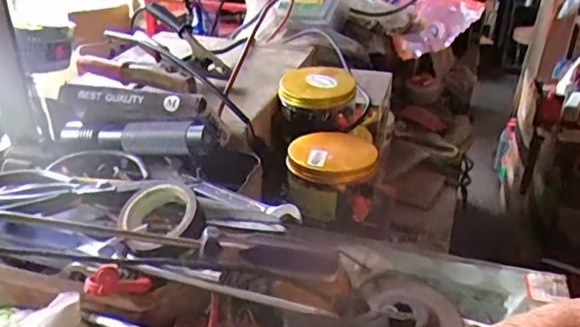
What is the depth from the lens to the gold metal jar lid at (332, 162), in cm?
49.8
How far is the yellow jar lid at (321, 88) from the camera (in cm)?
57.2
